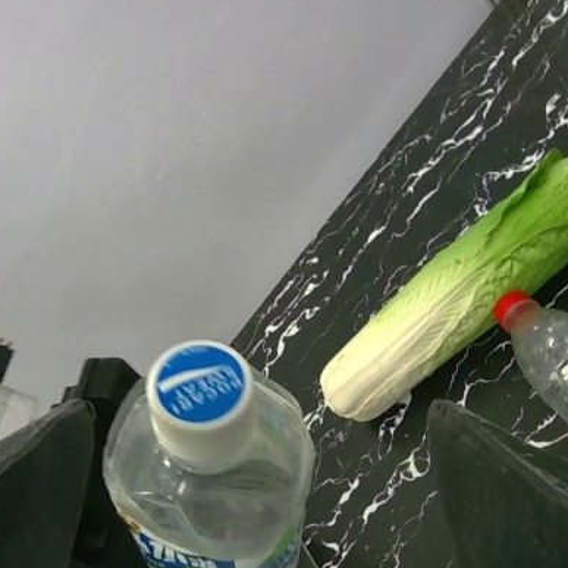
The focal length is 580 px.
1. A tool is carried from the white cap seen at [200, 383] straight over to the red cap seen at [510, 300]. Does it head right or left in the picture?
right
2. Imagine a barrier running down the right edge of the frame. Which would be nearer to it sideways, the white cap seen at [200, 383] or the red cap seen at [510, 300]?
the red cap
